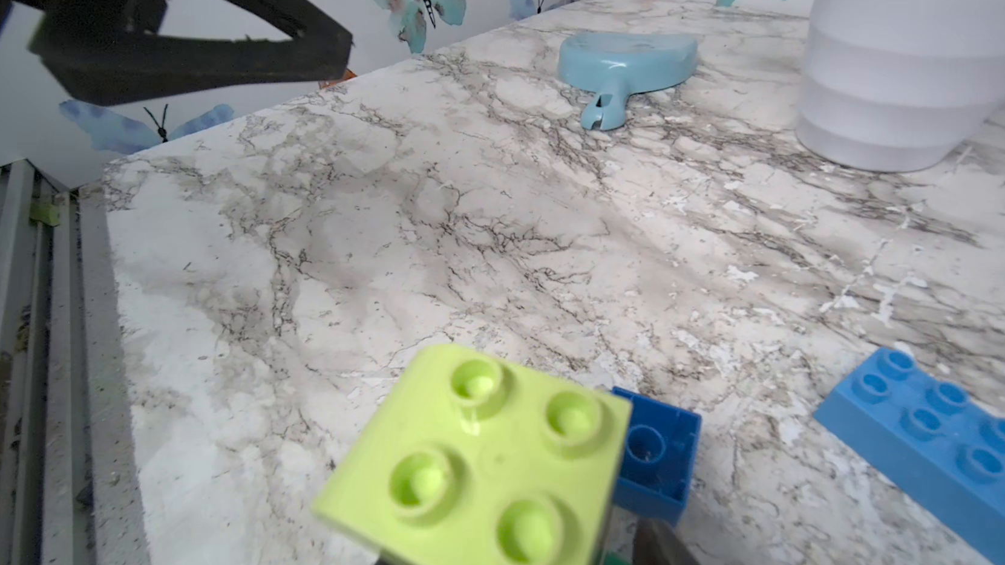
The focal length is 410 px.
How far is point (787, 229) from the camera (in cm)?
23.6
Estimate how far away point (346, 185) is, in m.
0.315
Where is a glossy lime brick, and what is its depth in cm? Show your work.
Position in the image: (469, 484)
Edges: (377, 411), (601, 534)
Size in pixels = √((601 − 377)² + (534 − 411)²) = 256 px
Physical size ≈ 3.9 cm
Depth = focal length × physical size ÷ size in pixels = 410 × 3.9 ÷ 256 = 6.2 cm
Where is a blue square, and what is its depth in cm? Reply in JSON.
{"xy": [651, 490], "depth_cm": 13.2}
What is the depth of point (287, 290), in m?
0.240
